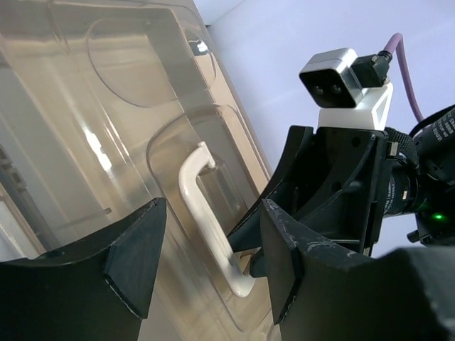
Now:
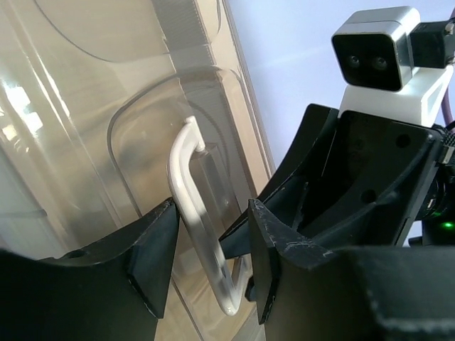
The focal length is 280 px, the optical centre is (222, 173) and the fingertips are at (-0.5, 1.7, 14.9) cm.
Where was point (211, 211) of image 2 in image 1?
[224, 214]
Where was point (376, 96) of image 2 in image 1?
[340, 114]
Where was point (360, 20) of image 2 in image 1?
[316, 61]
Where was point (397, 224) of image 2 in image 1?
[365, 206]
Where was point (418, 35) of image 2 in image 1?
[356, 66]
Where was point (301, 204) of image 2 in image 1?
[295, 205]
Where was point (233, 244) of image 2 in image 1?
[240, 239]
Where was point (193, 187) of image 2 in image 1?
[199, 194]
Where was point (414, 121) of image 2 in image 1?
[369, 127]
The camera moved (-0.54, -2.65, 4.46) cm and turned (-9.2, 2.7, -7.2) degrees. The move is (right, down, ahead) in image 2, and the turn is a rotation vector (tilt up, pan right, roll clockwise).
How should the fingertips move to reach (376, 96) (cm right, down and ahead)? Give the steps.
Same point in image 1: (340, 114)
Lens distortion: small
Without the rotation = (340, 114) rotated by (9.2, -2.7, 7.2) degrees = (339, 82)
Shift in x = 339 - 376 = -37 px
Pixels from centre = 339 - 222 = 117 px
Depth = (focal length * move right - pixels from centre * move ahead) / shift = (280 * (-0.54) - 117 * 4.46) / (-37) = (-151.2 - 521.82) / (-37) = -673.02 / (-37) = 18.2 cm
Right of the camera ≈ 10.2 cm
Down from the camera ≈ -5.0 cm
Offset = (right, down, depth) - fingertips = (10.2, -5.0, 18.2) - (-0.5, 1.7, 14.9) = (10.7, -6.7, 3.3) cm
Is that point where the fingertips would close? no
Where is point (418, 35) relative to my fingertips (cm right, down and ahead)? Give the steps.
Same point in image 1: (356, 66)
Lens distortion: small
Without the rotation = (356, 66) rotated by (9.2, -2.7, 7.2) degrees = (365, 32)
Shift in x = 365 - 418 = -53 px
Pixels from centre = 365 - 222 = 143 px
Depth = (focal length * move right - pixels from centre * move ahead) / shift = (280 * (-0.54) - 143 * 4.46) / (-53) = (-151.2 - 637.78) / (-53) = -788.98 / (-53) = 14.9 cm
Right of the camera ≈ 10.6 cm
Down from the camera ≈ -7.5 cm
Offset = (right, down, depth) - fingertips = (10.6, -7.5, 14.9) - (-0.5, 1.7, 14.9) = (11.1, -9.2, 0.0) cm
Is that point where the fingertips would close? no
